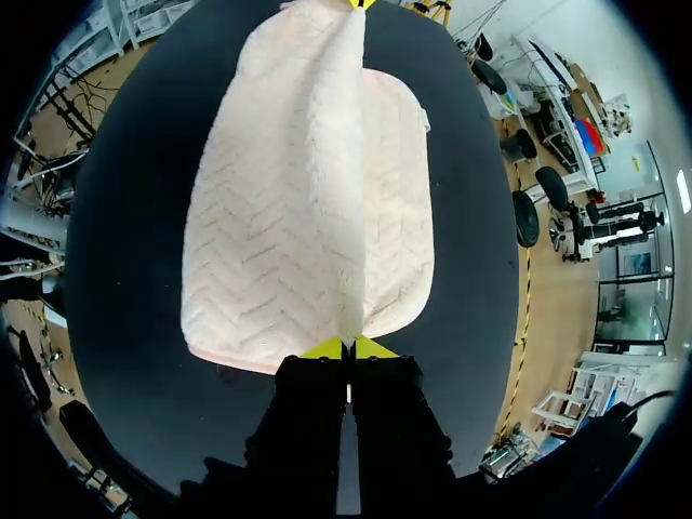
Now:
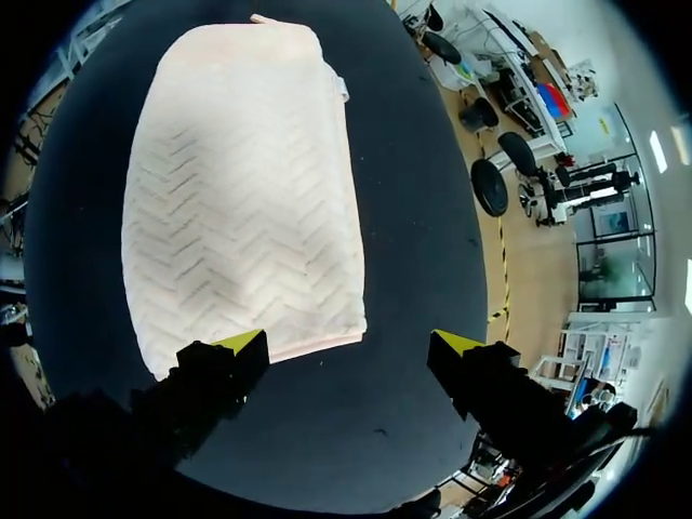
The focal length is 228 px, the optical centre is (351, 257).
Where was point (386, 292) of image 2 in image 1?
[444, 299]
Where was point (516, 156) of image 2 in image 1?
[550, 190]
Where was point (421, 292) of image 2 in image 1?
[469, 303]
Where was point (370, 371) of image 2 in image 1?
[422, 366]
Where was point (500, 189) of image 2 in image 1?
[532, 221]
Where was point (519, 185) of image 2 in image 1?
[550, 219]
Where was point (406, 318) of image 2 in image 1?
[455, 324]
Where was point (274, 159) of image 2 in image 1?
[371, 174]
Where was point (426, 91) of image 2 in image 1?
[484, 128]
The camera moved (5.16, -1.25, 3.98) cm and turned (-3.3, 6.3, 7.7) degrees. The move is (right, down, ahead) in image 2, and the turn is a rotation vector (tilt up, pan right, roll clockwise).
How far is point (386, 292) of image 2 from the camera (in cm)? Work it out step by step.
Same point in image 1: (444, 299)
Lens distortion: too large to triangulate
Estimated depth ≈ 22.0 cm
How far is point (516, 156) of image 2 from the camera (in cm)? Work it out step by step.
Same point in image 1: (550, 190)
Lens distortion: too large to triangulate
Estimated depth ≈ 77.3 cm
